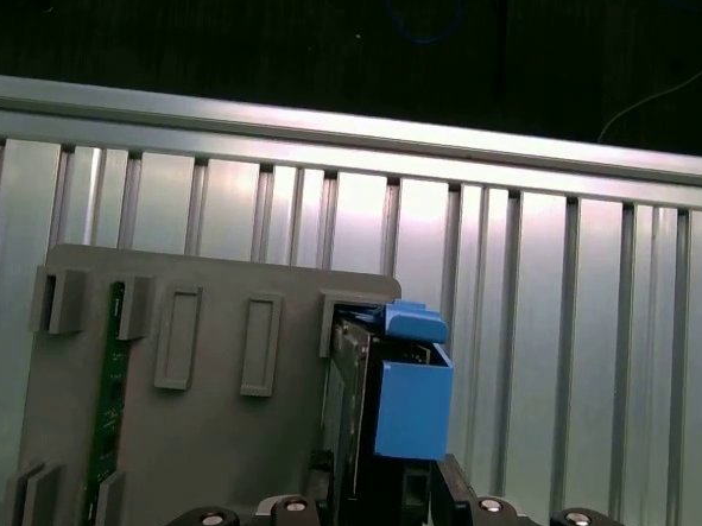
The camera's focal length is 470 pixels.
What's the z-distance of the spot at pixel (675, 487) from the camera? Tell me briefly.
Roughly 11.8 inches.
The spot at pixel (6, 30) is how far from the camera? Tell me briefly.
The depth is 41.5 inches.
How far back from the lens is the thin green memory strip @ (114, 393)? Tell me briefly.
I'd say 9.9 inches.
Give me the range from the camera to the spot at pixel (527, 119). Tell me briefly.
It's about 45.2 inches away.
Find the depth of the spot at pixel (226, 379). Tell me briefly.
I'd estimate 10.6 inches.
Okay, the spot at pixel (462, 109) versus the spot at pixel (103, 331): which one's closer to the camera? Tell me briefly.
the spot at pixel (103, 331)
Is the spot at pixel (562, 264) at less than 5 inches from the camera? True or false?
false
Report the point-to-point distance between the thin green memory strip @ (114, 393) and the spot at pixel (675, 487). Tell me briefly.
That's roughly 13.9 inches.
